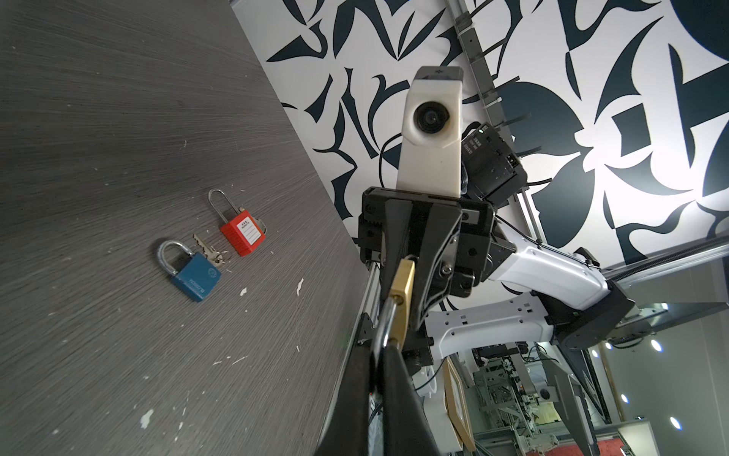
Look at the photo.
To set a cup down as far from the red padlock at (241, 230) as possible, which side of the image should it go on, left or right?
Right
Would the red padlock at (241, 230) have to move rightward in the picture to reach its centre?
Yes
